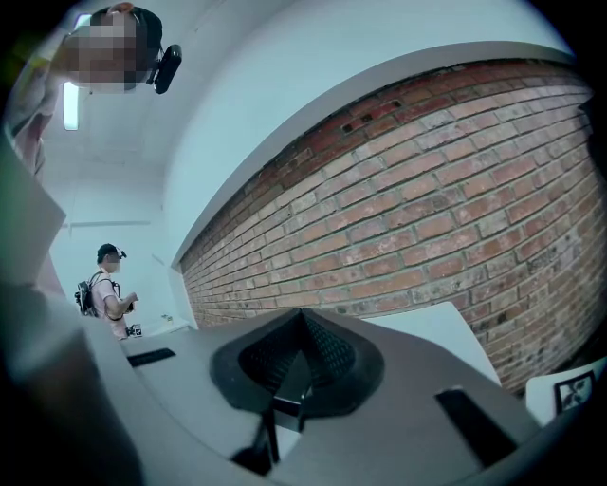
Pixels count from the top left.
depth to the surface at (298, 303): 55.5 centimetres
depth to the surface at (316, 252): 50.2 centimetres
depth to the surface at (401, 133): 32.3 centimetres
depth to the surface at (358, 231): 42.2 centimetres
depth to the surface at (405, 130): 31.5 centimetres
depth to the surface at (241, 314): 79.5 centimetres
